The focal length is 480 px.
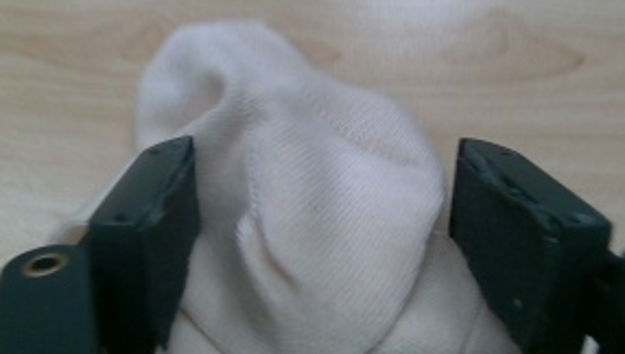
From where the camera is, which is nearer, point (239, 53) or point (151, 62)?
point (239, 53)

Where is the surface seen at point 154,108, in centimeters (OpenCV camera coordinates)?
(-3.7, -1.6, 10.8)

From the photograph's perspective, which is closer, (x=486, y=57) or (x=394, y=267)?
(x=394, y=267)

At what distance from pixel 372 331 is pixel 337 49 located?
0.08m

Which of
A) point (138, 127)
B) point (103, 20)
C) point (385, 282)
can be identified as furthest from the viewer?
point (103, 20)

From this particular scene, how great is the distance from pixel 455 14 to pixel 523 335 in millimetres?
97

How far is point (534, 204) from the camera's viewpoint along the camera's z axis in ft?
0.24

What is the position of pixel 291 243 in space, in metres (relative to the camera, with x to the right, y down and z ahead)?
(-0.004, 0.011, 0.081)

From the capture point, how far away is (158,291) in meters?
0.07

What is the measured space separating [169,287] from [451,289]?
0.05m

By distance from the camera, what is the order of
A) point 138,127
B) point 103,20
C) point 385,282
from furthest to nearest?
point 103,20
point 138,127
point 385,282

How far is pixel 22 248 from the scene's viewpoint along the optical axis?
0.365ft

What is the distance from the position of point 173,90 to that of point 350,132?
0.04 meters

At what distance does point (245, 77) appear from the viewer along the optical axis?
0.09 meters

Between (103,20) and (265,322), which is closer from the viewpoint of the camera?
(265,322)

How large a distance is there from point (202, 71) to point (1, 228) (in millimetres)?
66

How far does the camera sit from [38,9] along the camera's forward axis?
0.14 metres

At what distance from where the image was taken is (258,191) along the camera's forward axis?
0.273 ft

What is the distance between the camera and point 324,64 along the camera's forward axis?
132mm

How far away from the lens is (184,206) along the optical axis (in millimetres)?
82

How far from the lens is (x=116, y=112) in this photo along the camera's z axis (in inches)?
4.99

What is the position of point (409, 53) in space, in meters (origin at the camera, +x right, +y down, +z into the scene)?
(0.027, -0.035, 0.133)
